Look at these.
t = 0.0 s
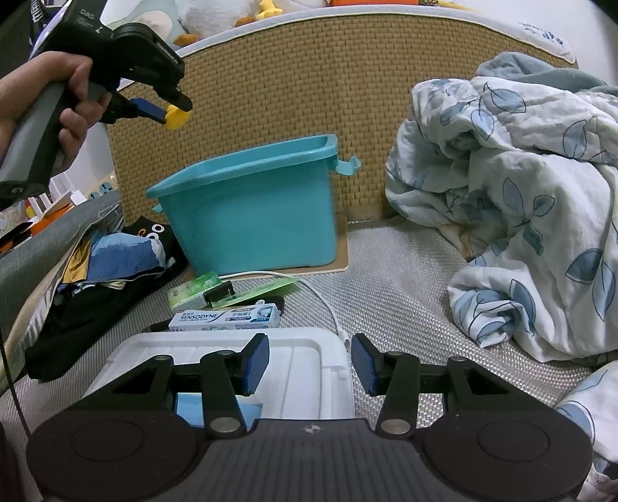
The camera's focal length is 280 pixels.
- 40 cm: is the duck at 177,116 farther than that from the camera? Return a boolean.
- False
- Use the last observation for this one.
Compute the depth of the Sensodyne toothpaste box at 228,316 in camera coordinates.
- Approximately 28.3 cm
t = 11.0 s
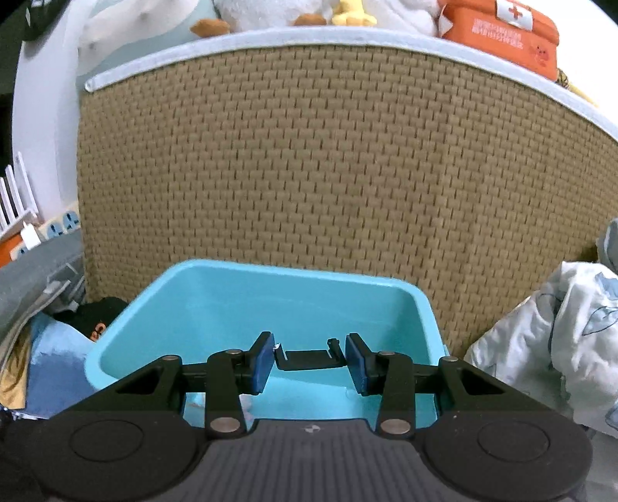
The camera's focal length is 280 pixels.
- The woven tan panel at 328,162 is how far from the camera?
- Approximately 29.7 cm
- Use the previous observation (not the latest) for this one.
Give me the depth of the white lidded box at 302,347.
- Approximately 24.5 cm
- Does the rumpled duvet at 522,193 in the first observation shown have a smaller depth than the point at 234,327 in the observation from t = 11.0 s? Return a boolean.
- True
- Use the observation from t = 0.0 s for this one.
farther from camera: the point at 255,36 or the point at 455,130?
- The point at 255,36
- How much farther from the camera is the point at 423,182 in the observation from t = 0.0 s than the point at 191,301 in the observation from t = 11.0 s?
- 6.2 cm
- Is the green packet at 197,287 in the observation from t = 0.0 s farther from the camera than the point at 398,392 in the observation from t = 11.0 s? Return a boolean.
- True
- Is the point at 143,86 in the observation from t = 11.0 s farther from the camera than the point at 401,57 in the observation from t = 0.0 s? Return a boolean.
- False
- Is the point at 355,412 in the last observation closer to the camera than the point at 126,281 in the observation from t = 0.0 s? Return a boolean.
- True
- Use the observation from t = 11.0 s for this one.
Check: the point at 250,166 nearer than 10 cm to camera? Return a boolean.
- False
